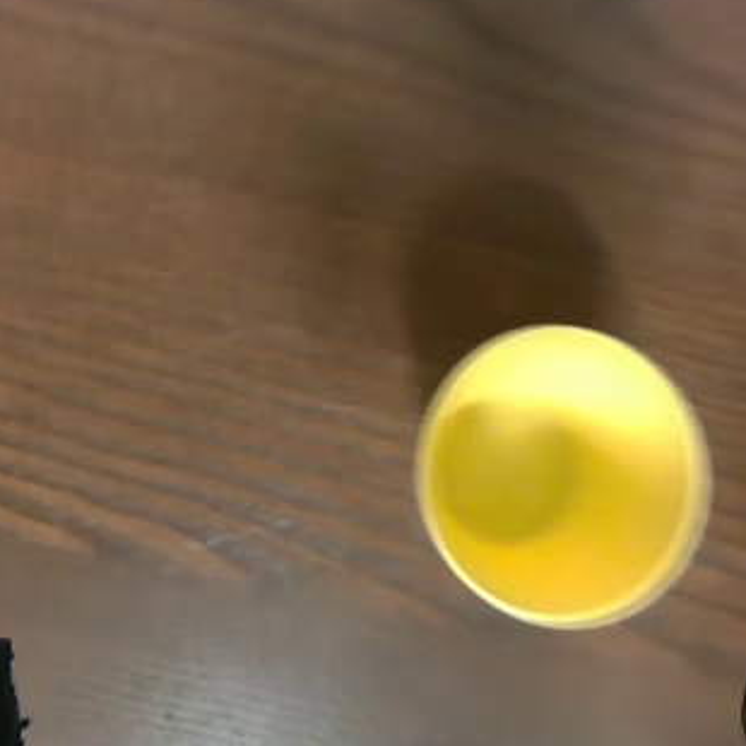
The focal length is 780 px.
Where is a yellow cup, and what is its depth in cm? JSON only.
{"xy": [561, 456], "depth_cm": 28.6}
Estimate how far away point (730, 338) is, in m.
0.297
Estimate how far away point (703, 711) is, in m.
0.090
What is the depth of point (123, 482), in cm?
28.9
